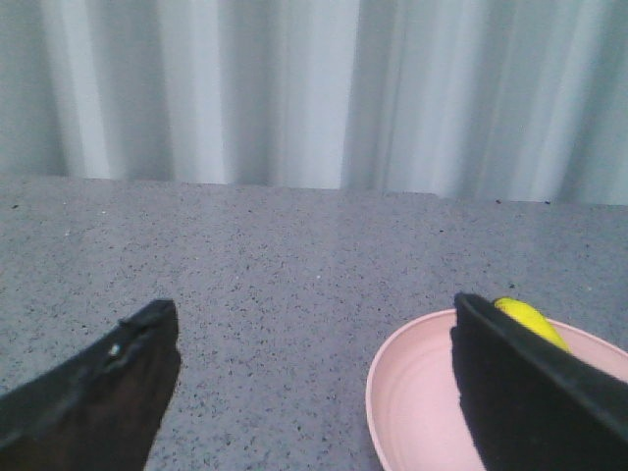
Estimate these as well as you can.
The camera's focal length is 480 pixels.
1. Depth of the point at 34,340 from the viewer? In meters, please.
Roughly 0.352 meters.
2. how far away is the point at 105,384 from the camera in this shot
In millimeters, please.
Roughly 76 millimeters.
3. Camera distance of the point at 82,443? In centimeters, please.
Roughly 6.9 centimeters.
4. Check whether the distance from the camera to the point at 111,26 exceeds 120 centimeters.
No.
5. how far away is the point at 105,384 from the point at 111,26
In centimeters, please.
Roughly 57.4 centimeters.
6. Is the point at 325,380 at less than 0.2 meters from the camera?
No.
